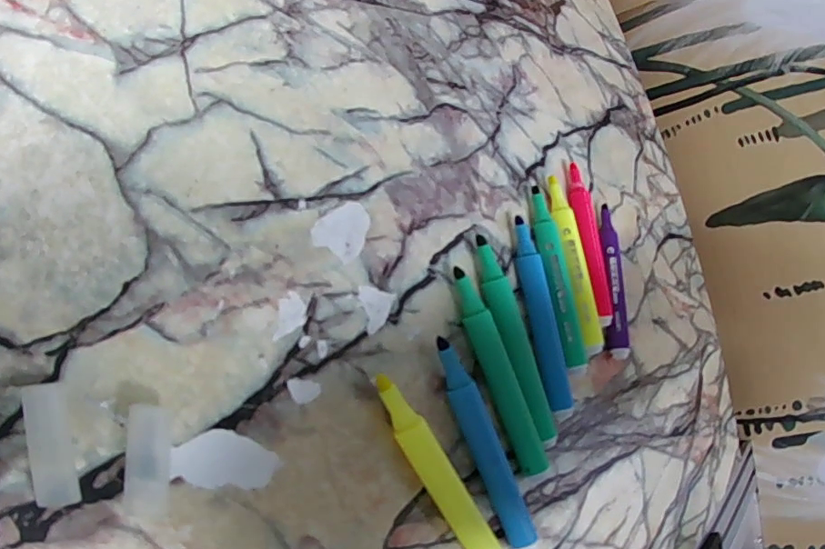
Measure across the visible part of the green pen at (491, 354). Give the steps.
Physical size ≈ 11.7 cm
Edges: (457, 267), (537, 473)
Size in pixels = √((537 − 457)² + (473 − 267)²) = 221 px
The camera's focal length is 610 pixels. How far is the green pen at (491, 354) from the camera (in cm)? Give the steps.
Depth = focal length × physical size / size in pixels = 610 × 11.7 / 221 = 32.3 cm
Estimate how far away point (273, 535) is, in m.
0.209
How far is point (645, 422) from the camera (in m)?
0.469
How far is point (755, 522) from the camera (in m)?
0.715
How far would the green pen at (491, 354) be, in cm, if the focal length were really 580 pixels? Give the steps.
Depth = focal length × physical size / size in pixels = 580 × 11.7 / 221 = 30.7 cm
